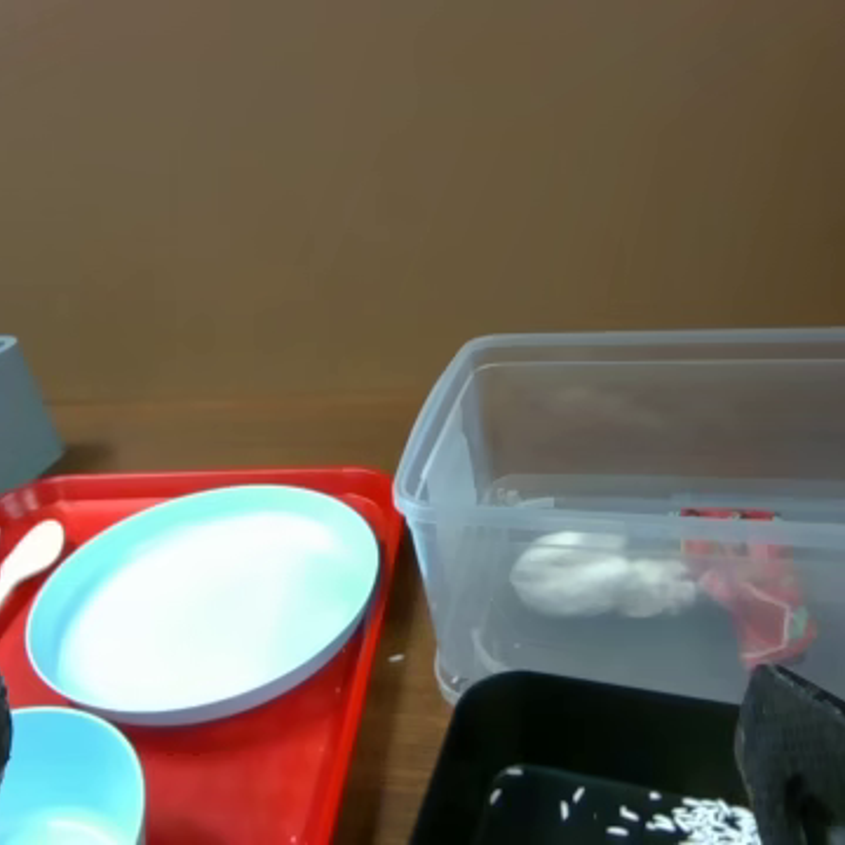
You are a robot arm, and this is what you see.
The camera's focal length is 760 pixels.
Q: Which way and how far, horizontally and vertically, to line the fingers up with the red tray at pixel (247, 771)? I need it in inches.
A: left 2.1, down 7.4
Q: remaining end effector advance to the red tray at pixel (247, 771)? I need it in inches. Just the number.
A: 5.9
